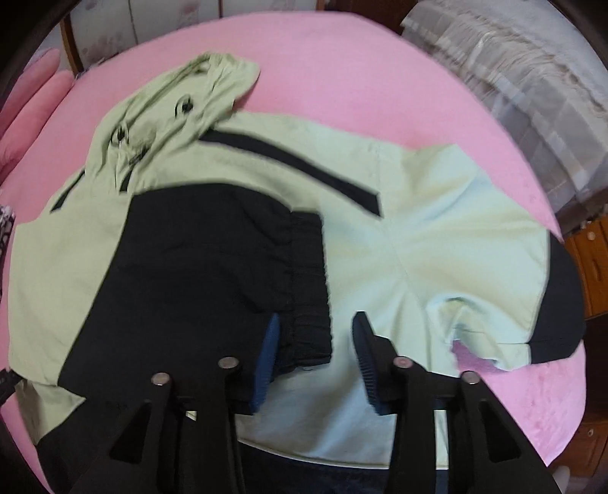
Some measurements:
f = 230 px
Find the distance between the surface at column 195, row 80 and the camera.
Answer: 27cm from the camera.
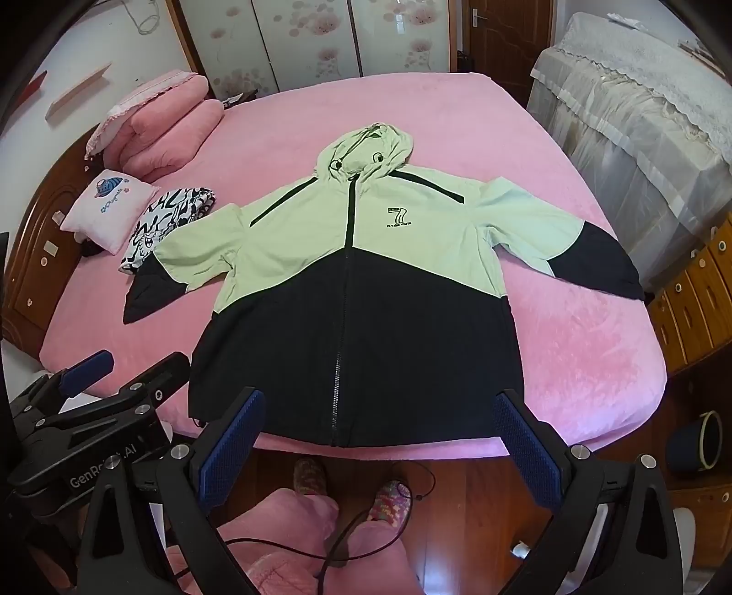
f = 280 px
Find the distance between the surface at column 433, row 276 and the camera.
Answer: 47cm from the camera.
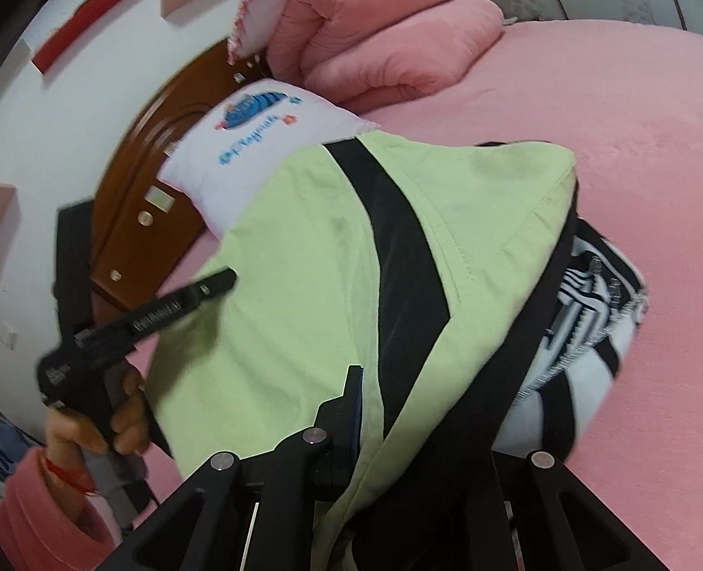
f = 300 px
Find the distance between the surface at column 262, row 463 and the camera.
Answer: 7cm from the camera.
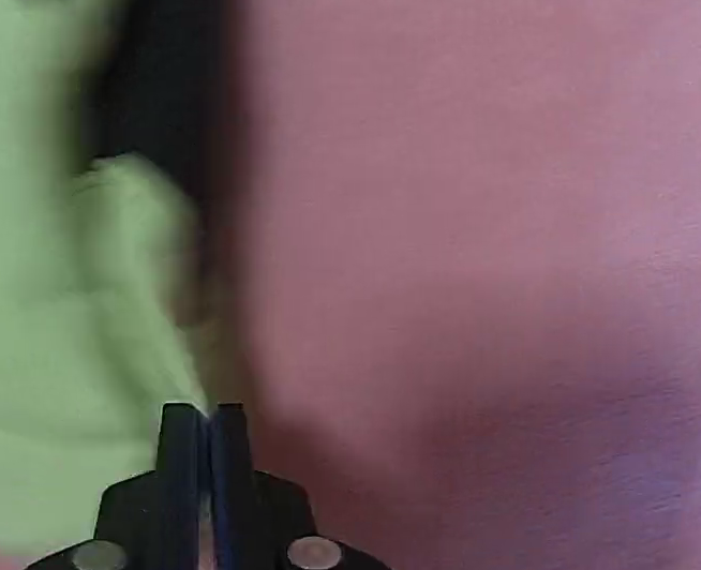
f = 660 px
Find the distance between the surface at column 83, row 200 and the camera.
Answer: 14cm from the camera.
